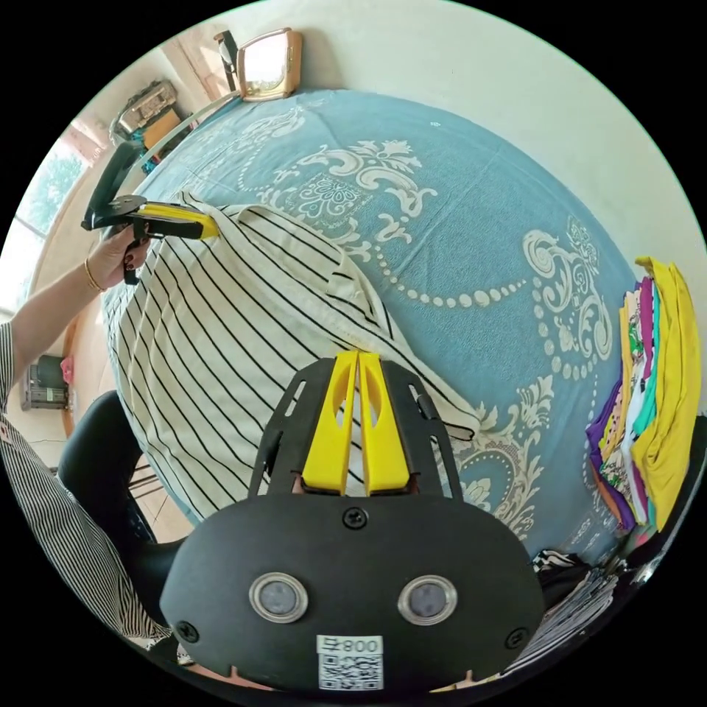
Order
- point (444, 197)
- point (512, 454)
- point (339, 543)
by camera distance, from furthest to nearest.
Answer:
point (444, 197) → point (512, 454) → point (339, 543)

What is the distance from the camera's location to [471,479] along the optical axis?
0.201 metres

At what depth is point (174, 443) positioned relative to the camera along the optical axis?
8.73 inches

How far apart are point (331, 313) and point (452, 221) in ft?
0.759

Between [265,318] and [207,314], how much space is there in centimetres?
10.0

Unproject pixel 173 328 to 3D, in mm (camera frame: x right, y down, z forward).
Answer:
(-280, -50, 250)

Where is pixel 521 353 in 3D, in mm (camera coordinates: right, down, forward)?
(217, -8, 214)

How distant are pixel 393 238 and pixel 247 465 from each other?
35.0 centimetres

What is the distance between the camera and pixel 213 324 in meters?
0.241

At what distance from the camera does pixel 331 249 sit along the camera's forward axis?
0.242m

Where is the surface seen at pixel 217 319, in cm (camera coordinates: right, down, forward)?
(-18.1, -5.5, 24.1)

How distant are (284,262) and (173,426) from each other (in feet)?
0.940

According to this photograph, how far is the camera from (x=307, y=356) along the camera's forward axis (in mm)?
223

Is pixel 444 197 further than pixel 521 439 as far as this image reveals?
Yes

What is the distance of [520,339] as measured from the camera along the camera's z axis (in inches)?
8.51

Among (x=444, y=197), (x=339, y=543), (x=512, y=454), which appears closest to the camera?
(x=339, y=543)

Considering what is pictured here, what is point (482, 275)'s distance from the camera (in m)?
0.232

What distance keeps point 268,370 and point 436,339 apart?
19.6cm

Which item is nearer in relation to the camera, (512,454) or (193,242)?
(512,454)

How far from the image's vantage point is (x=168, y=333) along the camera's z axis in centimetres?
25.1

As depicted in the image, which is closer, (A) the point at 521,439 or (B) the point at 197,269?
(A) the point at 521,439

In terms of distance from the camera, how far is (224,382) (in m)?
0.229

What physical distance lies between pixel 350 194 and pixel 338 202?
0.026 m
